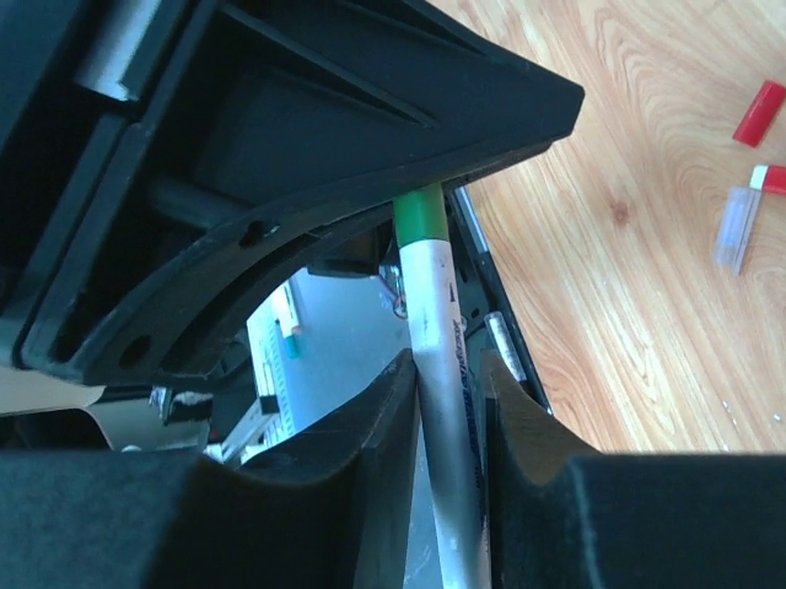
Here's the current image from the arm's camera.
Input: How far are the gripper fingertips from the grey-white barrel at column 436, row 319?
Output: 0.027 meters
